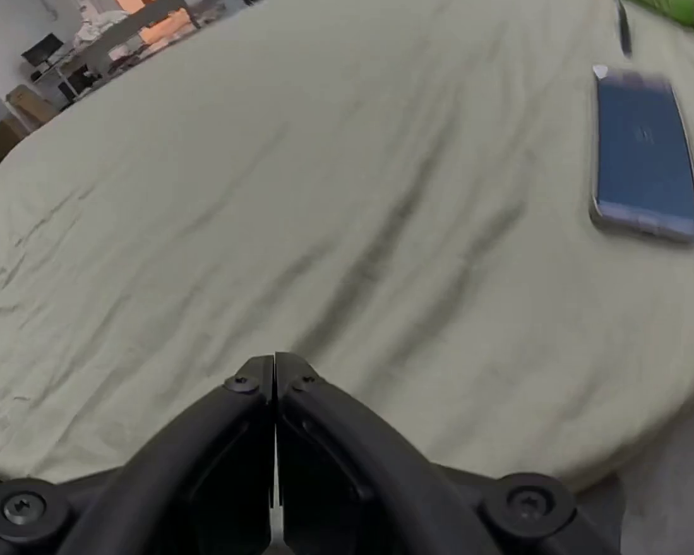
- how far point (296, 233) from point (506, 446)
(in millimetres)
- 180 millimetres
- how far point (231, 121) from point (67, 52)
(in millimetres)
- 6686 millimetres
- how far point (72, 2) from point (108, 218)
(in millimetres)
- 7183 millimetres
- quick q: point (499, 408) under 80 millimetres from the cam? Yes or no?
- no
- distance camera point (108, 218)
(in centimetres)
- 34.2 centimetres
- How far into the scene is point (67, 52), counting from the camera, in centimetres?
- 389.4 centimetres
